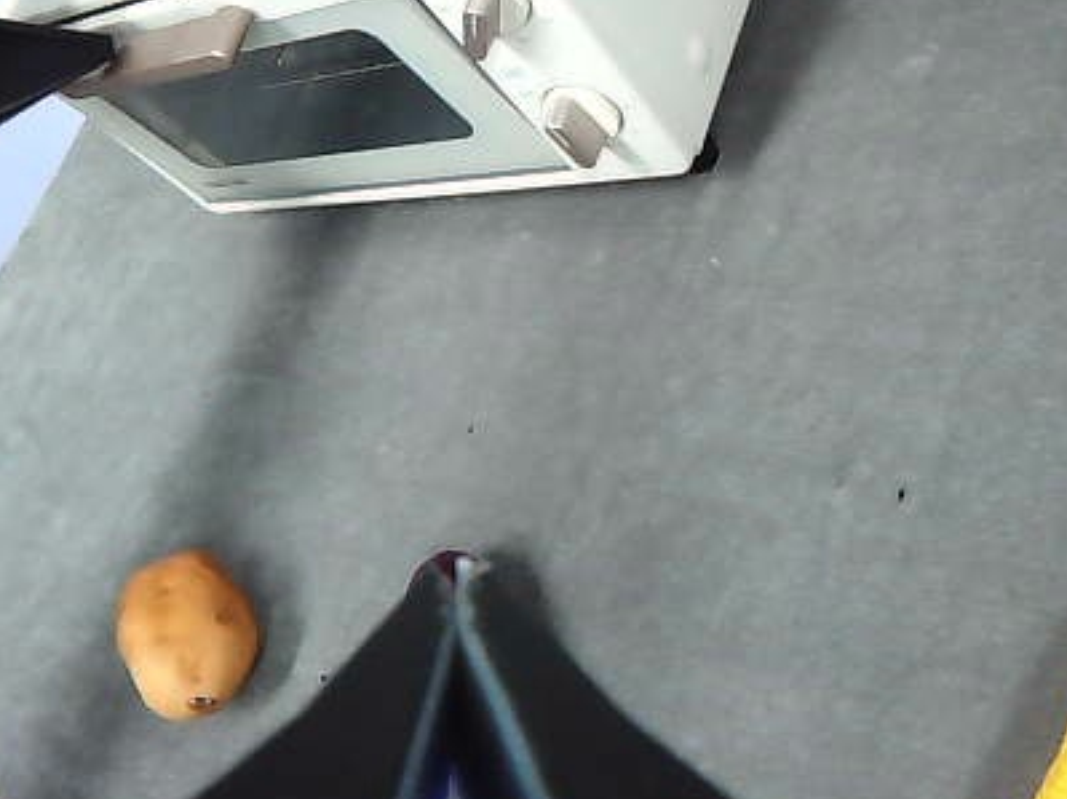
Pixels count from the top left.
1. 3 centimetres: is the potato wider than that? Answer yes or no.
Yes.
2. Compute the depth of the potato in camera coordinates. Reply in plain English.
From the viewpoint of this photo, the potato is 56.9 centimetres away.
